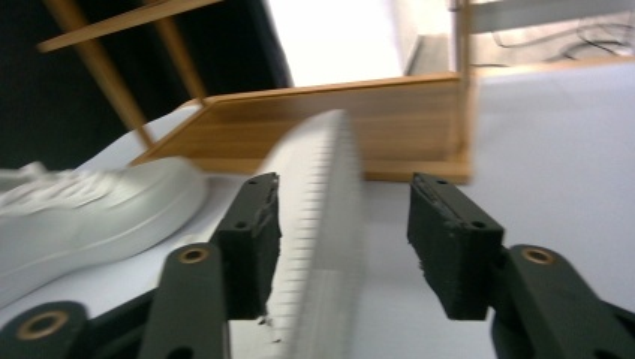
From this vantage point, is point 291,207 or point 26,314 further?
point 291,207

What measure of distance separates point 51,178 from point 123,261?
0.346 ft

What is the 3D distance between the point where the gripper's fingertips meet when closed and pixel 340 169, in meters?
0.091

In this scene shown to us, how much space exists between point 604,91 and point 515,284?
15.36 inches

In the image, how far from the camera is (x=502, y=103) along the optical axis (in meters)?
0.363

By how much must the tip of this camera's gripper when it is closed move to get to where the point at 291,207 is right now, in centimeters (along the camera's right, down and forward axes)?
(-2.2, 0.8, 5.1)

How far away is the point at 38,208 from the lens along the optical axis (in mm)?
288

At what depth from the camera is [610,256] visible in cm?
20.1

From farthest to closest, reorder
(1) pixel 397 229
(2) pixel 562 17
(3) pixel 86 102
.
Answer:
(2) pixel 562 17, (3) pixel 86 102, (1) pixel 397 229

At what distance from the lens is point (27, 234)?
0.951 feet

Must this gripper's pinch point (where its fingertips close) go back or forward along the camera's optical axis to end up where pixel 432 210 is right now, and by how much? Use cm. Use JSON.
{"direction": "back", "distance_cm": 2.9}

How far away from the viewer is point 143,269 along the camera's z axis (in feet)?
1.001

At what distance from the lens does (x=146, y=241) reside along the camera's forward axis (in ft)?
1.048

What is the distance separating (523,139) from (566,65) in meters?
0.171

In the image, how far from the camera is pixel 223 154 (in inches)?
17.26

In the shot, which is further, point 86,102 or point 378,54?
point 378,54

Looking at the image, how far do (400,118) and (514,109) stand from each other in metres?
0.120

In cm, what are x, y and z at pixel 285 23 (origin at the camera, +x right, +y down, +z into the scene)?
(-17.6, -86.9, 180.8)

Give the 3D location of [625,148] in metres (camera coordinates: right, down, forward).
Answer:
(0.253, -0.025, 0.265)

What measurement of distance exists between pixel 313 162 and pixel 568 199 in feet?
0.657

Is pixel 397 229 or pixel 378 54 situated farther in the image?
pixel 378 54

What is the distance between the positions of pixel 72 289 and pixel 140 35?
1455 millimetres

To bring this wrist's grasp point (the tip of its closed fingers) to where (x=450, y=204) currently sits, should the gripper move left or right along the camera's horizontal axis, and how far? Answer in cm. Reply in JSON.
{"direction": "right", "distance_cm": 2.5}

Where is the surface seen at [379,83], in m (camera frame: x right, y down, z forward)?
(0.092, -0.141, 0.476)

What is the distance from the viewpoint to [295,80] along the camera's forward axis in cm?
205.5

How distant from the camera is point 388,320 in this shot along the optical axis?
20.6cm

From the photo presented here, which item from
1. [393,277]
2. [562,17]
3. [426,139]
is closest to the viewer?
[393,277]
